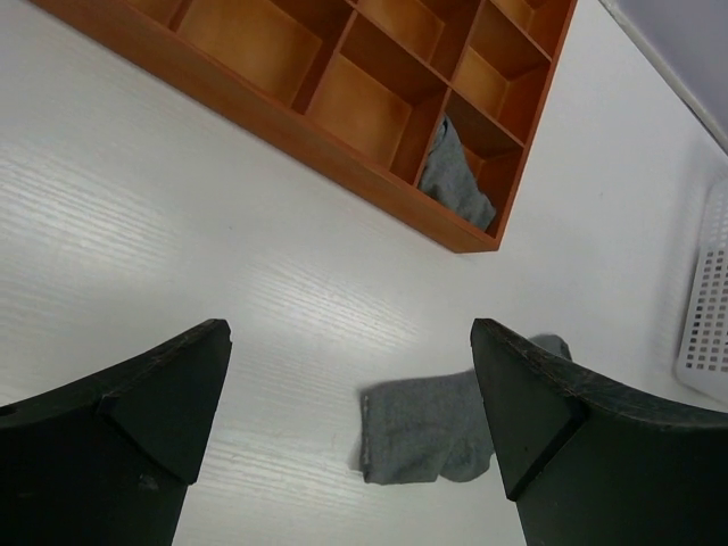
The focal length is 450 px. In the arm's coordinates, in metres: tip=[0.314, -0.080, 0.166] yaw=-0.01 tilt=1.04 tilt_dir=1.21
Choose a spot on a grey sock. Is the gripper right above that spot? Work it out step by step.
Grey sock: pixel (425, 431)
Spot straight below the gripper: (235, 316)
Error right in the picture ≈ 0.153 m
Error up in the picture ≈ -0.095 m
Picture right, in the arm's axes = (cos(yaw), sin(yaw)) = (cos(-0.01), sin(-0.01)) = (1.000, -0.010)
Picture up, in the arm's axes = (-sin(yaw), cos(yaw)) = (0.010, 1.000)
Move = error right × picture right + error up × picture up = 0.153 × (1.000, -0.010) + (-0.095) × (0.010, 1.000) = (0.152, -0.097) m
Goal = tip + move = (0.314, -0.080) + (0.152, -0.097) = (0.466, -0.177) m
Length of the move = √(0.152² + (-0.097)²) = 0.180 m
Lined up (within 0.02 m)? 0.180 ≥ 0.02, so no
